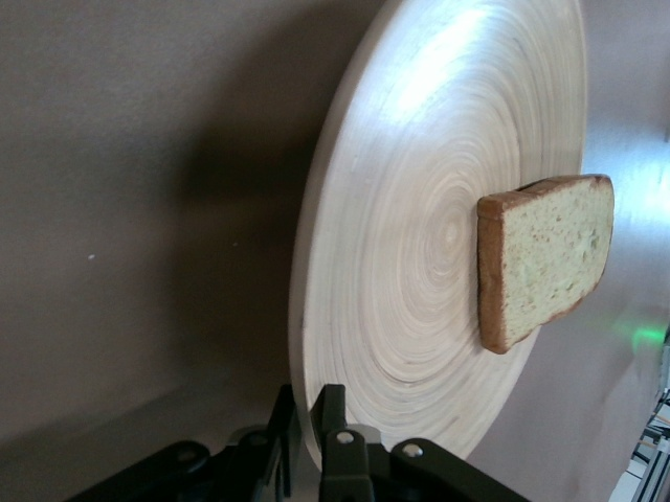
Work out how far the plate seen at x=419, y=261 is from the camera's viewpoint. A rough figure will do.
23 cm
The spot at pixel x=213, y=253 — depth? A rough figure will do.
17 cm
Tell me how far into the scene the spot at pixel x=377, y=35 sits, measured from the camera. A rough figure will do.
15 cm
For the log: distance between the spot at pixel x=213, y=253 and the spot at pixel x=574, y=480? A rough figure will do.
70 cm
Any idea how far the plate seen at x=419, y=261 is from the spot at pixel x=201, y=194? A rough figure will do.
12 cm
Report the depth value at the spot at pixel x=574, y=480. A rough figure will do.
62 cm
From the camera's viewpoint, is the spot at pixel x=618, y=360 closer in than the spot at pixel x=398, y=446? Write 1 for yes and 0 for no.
0
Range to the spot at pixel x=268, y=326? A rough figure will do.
19 cm
